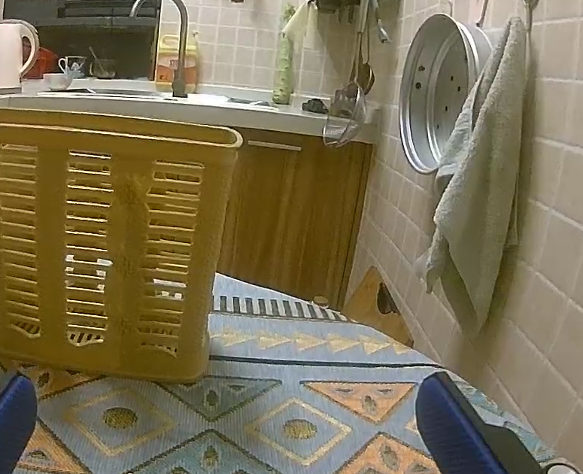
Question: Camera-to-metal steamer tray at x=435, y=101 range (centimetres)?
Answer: 79.9

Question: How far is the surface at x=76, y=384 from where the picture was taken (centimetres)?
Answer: 24.1

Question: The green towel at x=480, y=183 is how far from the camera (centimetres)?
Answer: 53.1

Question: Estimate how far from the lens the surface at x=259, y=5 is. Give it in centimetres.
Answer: 160.0

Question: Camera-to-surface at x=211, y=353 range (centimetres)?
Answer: 30.3

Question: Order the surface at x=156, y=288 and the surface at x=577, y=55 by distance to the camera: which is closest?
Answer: surface at x=156, y=288

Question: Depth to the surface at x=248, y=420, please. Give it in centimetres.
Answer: 24.9

